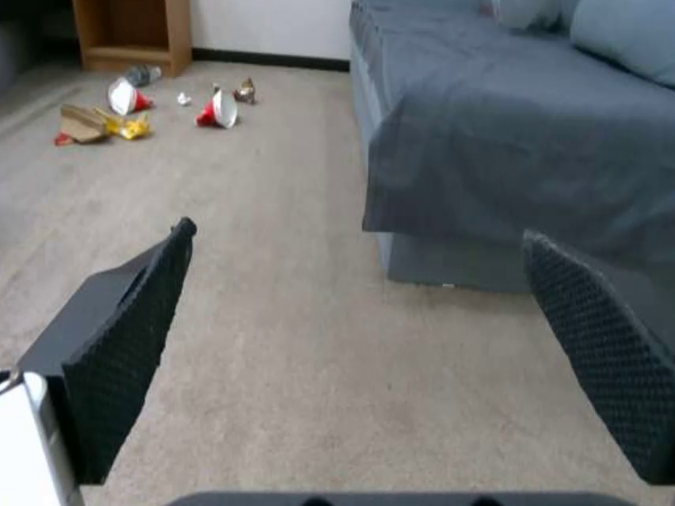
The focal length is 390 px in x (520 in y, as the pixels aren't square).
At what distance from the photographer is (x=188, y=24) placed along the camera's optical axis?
5.652ft

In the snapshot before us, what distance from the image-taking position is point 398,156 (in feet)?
1.85

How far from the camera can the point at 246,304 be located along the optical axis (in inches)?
25.00

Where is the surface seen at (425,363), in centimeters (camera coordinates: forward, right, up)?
(55.7, 12.6, -11.9)

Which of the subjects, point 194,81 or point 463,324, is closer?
point 463,324

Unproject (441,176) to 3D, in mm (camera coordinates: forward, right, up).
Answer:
(573, 155, 86)

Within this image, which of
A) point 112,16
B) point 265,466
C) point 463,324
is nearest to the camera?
point 265,466

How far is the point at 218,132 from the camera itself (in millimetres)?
1193

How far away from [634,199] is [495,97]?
0.25m

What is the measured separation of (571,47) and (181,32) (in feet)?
4.81

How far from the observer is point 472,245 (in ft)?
2.12

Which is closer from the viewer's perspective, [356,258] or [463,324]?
[463,324]

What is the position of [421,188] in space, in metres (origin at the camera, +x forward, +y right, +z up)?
(0.579, 0.126, 0.073)

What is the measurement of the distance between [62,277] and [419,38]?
0.77 meters

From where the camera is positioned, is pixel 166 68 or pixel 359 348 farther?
pixel 166 68

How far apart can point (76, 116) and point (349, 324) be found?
974 mm

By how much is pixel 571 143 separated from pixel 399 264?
0.30m

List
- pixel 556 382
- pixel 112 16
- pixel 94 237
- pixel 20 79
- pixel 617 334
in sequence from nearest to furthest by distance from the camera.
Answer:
pixel 617 334
pixel 556 382
pixel 94 237
pixel 20 79
pixel 112 16

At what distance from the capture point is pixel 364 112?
3.246ft

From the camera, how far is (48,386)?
0.220 feet

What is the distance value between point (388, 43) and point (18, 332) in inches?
28.31

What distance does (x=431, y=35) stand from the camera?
34.22 inches

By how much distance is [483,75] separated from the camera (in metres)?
0.61
